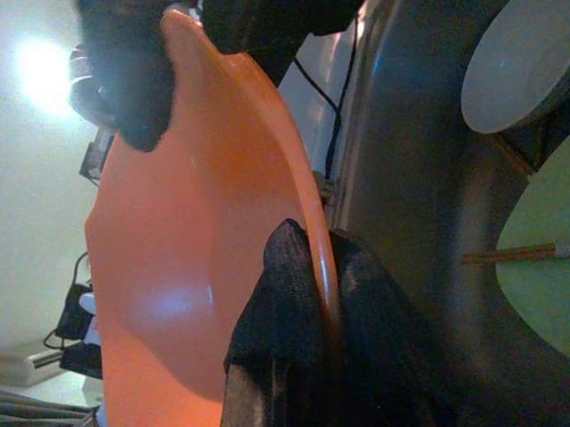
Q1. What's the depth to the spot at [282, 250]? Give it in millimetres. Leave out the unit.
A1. 76

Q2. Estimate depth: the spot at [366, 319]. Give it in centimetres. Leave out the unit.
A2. 6.3

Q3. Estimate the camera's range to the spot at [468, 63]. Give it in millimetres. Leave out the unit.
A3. 482

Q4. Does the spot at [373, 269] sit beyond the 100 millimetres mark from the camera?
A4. No

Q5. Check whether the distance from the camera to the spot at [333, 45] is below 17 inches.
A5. No

